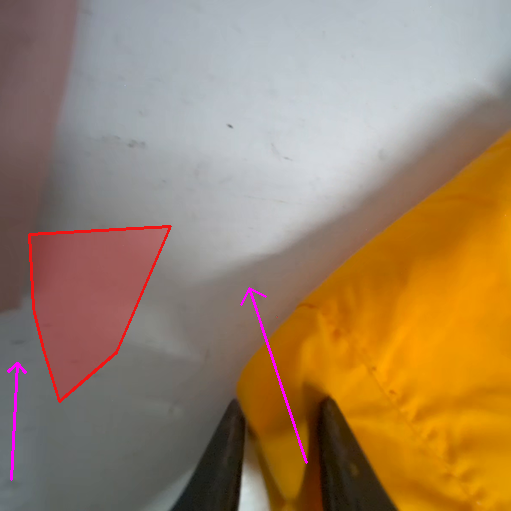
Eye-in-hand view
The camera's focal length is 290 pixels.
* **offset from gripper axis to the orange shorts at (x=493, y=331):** 0.080 m to the right and 0.014 m up
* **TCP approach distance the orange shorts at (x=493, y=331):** 0.020 m
